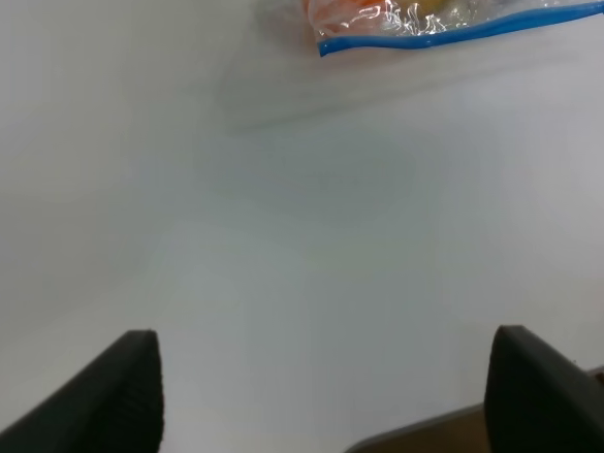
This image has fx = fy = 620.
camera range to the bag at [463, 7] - 60.7 centimeters.
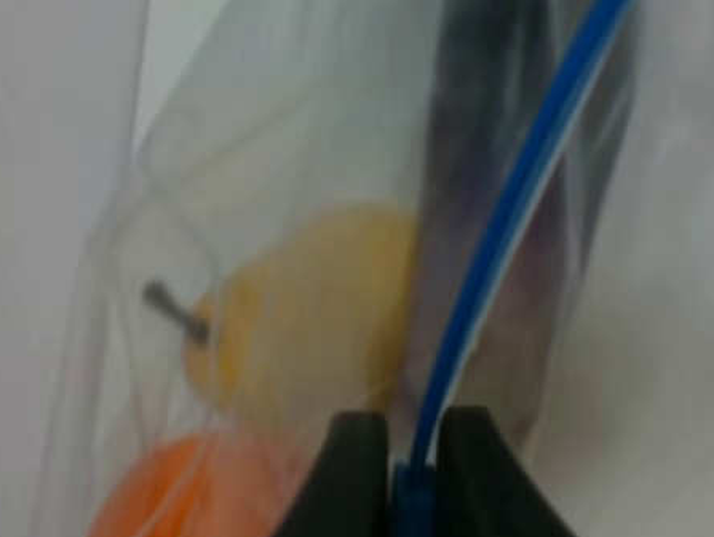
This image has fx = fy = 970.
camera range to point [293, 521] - 9.4 centimeters.
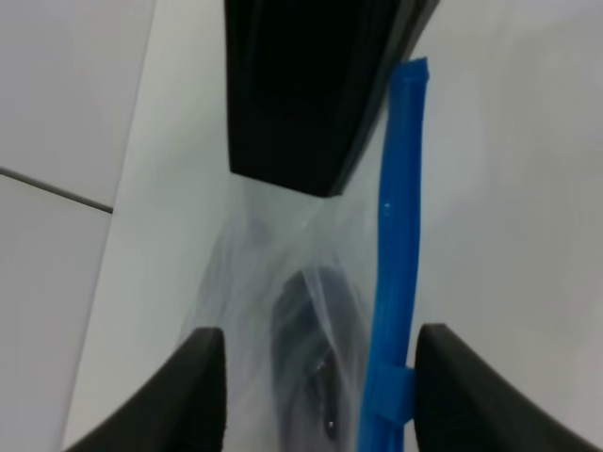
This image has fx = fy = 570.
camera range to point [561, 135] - 19.3 centimeters.
